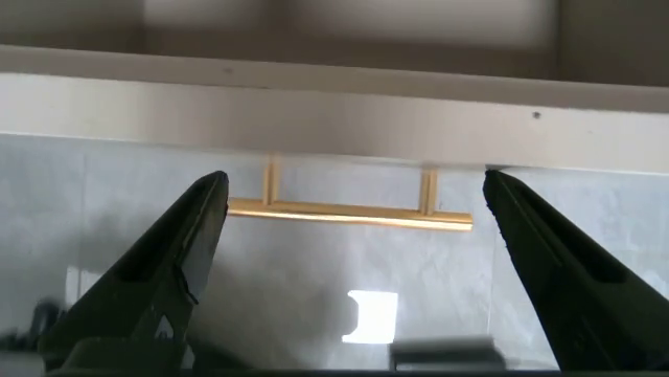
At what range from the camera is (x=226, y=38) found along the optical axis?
0.27m

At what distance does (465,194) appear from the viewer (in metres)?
0.29

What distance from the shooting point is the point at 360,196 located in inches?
11.94

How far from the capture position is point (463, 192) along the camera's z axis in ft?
0.95
